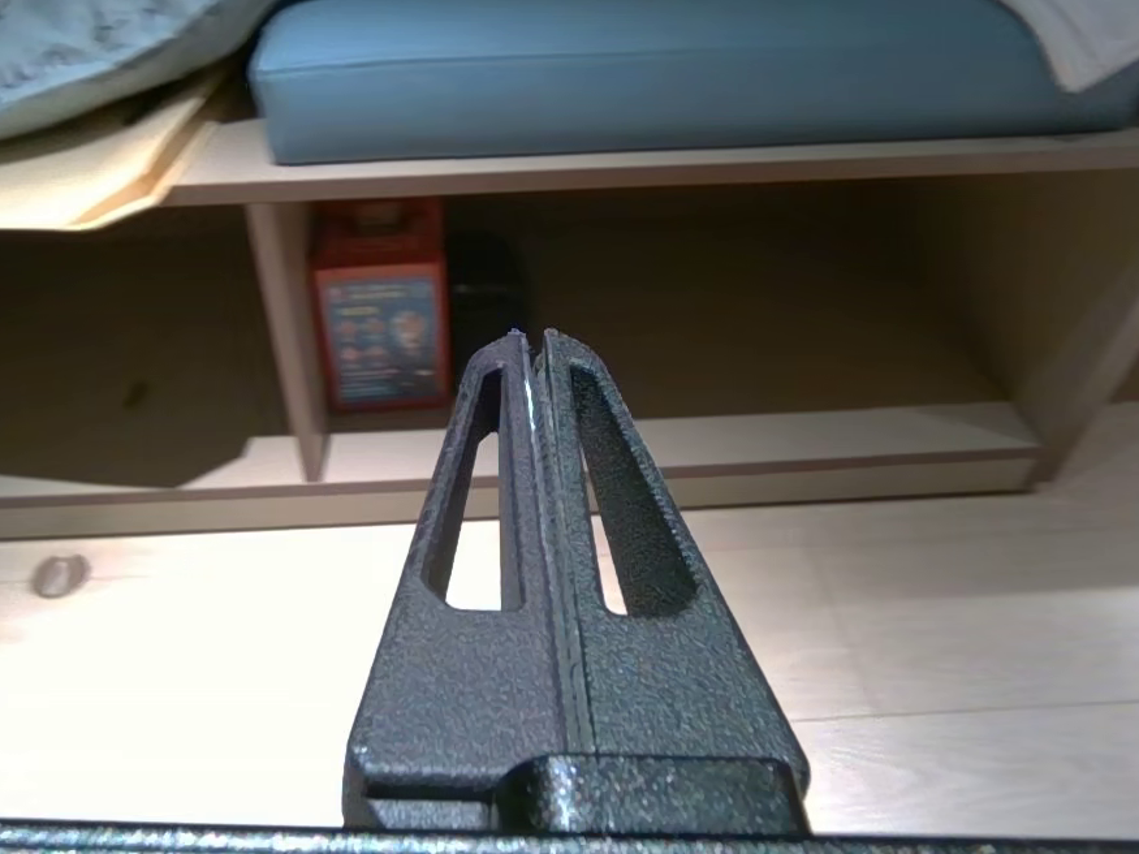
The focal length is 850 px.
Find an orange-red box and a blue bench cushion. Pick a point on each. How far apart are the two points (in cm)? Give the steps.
Orange-red box: pixel (378, 250), depth ~ 88.0 cm
Blue bench cushion: pixel (724, 38), depth ~ 65.1 cm
Offset across the image ~ 31.3 cm
Depth offset = 88.0 - 65.1 = 22.9 cm
Straight-line distance = sqrt(offset across the image**2 + depth offset**2) = sqrt(31.3**2 + 22.9**2) = 38.8 cm
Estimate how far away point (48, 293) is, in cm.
116.9
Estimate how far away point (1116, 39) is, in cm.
63.1
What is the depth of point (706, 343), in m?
1.06
